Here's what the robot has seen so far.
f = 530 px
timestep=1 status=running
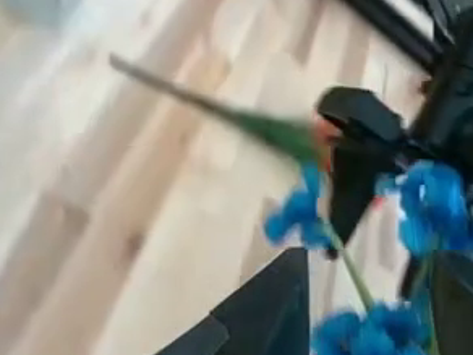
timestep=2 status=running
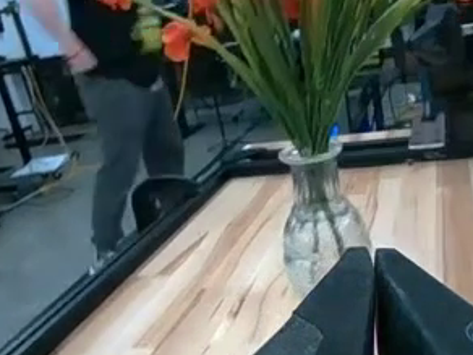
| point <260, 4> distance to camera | 33.8 cm |
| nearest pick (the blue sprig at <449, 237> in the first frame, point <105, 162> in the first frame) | the blue sprig at <449, 237> in the first frame |
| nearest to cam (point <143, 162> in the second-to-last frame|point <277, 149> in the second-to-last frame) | point <143, 162> in the second-to-last frame |
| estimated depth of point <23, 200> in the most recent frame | 418.3 cm |
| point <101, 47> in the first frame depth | 52.2 cm |
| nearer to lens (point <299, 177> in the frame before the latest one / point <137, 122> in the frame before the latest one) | point <137, 122> in the frame before the latest one |
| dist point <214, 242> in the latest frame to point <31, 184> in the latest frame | 390.3 cm |
